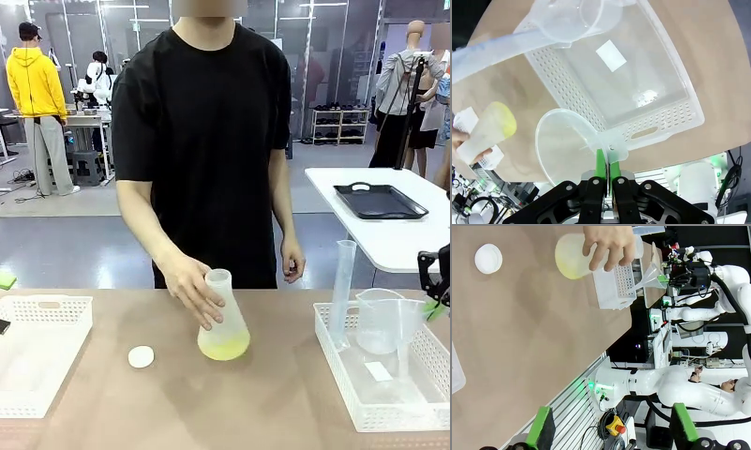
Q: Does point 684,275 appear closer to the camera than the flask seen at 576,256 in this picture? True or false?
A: false
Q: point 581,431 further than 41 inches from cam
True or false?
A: false
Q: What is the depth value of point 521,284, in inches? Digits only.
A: 15.6
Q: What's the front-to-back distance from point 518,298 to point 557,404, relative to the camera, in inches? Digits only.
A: 11.6
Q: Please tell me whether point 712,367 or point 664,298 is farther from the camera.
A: point 712,367
